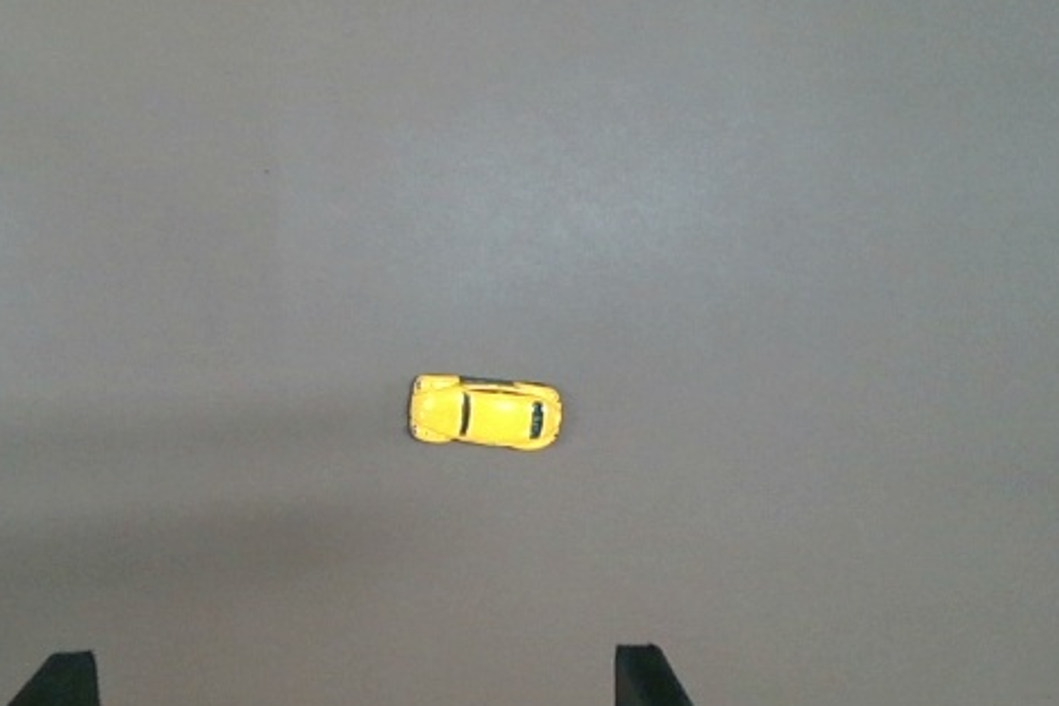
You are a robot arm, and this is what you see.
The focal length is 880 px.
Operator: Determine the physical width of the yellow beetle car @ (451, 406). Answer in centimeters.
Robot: about 4.7 cm
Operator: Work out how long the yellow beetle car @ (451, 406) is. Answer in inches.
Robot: about 4.3 in
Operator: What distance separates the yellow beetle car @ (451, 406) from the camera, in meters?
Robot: about 0.618 m
